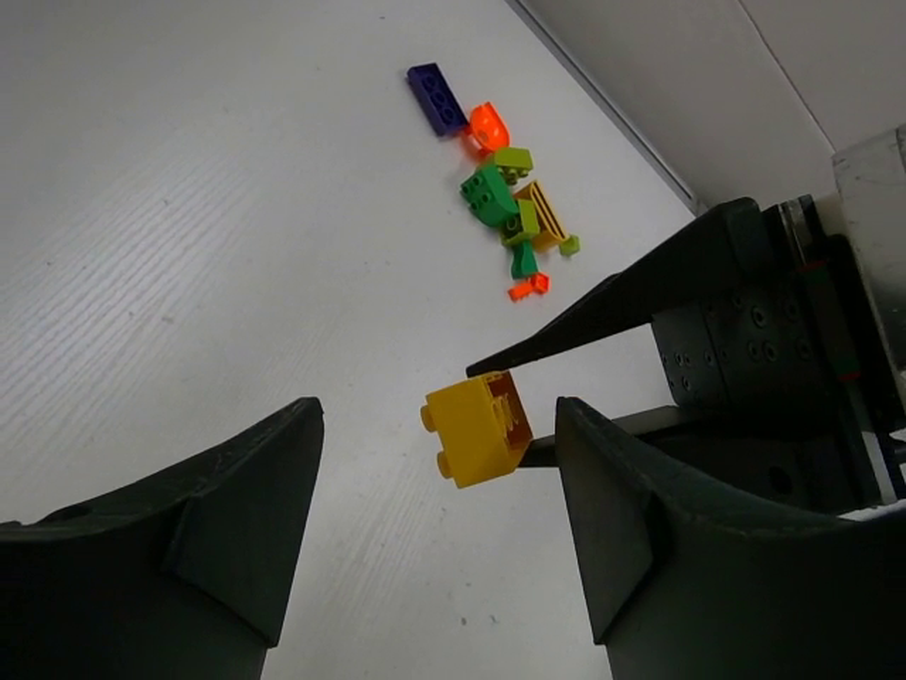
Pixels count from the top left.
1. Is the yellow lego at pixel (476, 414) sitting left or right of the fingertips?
Pretty sure it's right.
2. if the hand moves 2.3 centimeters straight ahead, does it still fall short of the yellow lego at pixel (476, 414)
no
